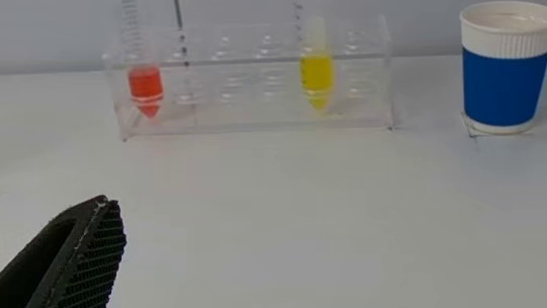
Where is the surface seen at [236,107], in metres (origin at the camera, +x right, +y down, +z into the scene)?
(-0.030, -0.038, 0.574)

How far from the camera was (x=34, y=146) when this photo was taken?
590 mm

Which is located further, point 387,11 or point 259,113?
point 387,11

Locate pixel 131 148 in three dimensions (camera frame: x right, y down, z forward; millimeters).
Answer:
(-119, -3, 571)

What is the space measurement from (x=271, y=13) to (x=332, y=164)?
0.264m

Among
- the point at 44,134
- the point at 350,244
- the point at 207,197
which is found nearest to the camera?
the point at 350,244

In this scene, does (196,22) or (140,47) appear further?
(196,22)

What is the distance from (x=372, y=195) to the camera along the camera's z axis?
0.474m

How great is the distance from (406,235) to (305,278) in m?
0.078

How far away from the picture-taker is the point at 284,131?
1.892ft

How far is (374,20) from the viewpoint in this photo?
72.2 centimetres

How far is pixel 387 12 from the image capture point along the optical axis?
717mm

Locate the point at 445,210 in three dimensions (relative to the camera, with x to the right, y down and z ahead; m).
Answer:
(0.119, 0.039, 0.450)

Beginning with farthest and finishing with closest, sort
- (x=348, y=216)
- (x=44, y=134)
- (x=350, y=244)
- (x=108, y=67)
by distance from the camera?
(x=44, y=134), (x=108, y=67), (x=348, y=216), (x=350, y=244)

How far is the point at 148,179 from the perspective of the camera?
0.521 metres

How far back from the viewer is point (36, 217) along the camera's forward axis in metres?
0.485

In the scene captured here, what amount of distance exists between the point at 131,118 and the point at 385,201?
0.815 ft

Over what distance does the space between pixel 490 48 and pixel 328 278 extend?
9.13 inches

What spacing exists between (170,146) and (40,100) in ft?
0.615

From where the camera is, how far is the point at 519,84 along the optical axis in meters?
0.515

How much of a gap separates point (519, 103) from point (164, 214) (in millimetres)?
291

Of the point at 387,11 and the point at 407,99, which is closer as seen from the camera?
the point at 407,99

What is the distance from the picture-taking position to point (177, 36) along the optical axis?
2.408 ft
